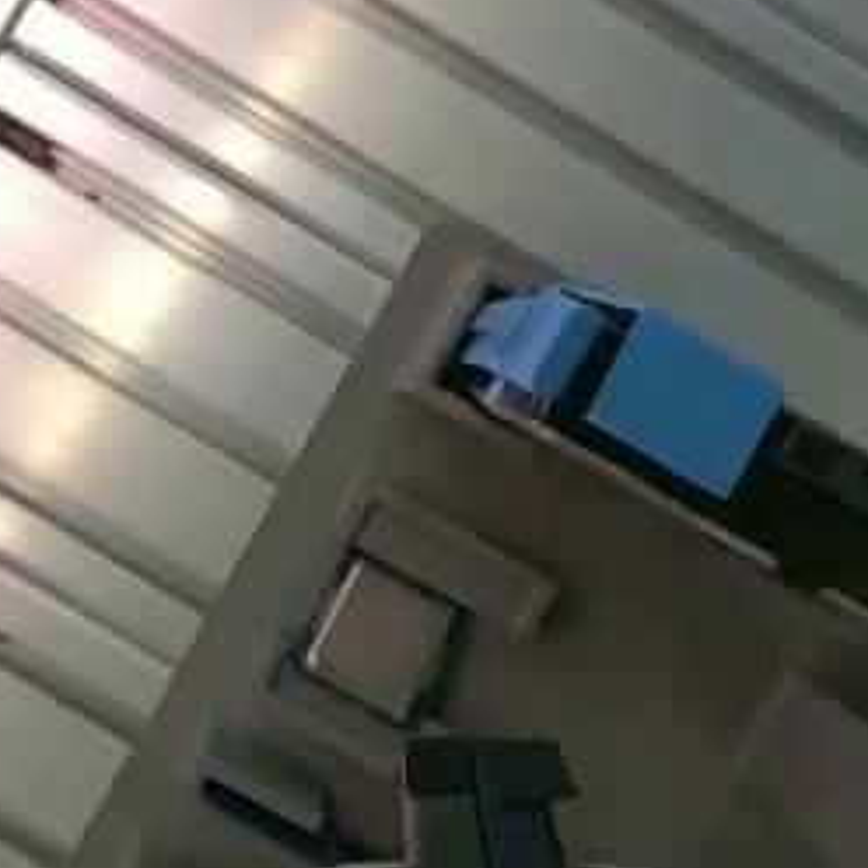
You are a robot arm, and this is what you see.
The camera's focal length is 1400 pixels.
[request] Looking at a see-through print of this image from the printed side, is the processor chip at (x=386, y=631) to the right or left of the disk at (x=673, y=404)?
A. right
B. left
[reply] B
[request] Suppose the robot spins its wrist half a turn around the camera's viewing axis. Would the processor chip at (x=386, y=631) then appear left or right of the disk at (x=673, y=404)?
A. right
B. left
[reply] A
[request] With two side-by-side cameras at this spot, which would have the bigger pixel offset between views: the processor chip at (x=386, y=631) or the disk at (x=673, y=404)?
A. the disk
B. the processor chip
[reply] A
